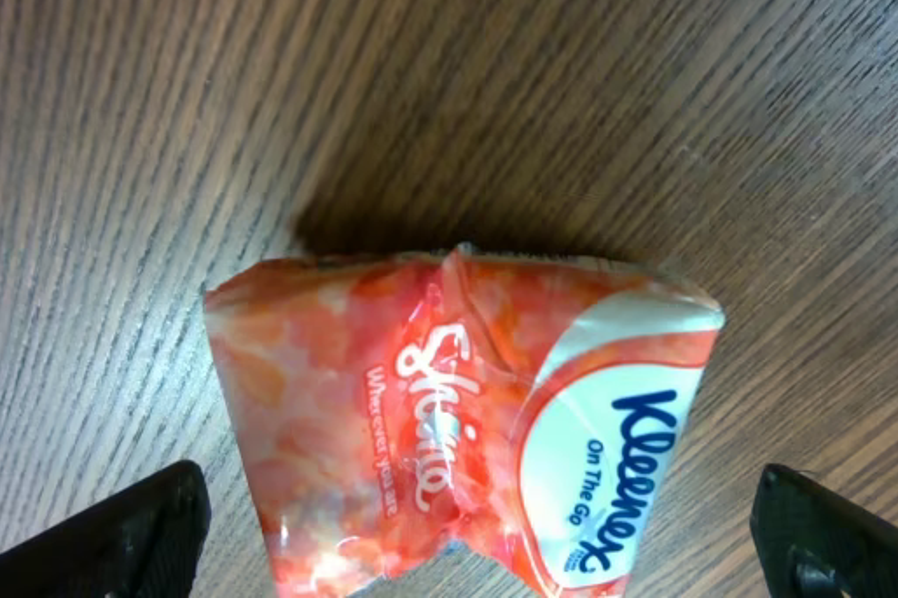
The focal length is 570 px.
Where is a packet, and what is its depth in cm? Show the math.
Pixel: (460, 387)
Edge pixels: (233, 421), (685, 421)
Size in the image = 685 − 233 = 452 px
Actual size ≈ 6.1 cm
Depth = focal length × actual size / size in the image = 570 × 6.1 / 452 = 7.7 cm
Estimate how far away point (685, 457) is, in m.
0.12
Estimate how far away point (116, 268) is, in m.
0.11
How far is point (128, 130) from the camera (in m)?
0.09
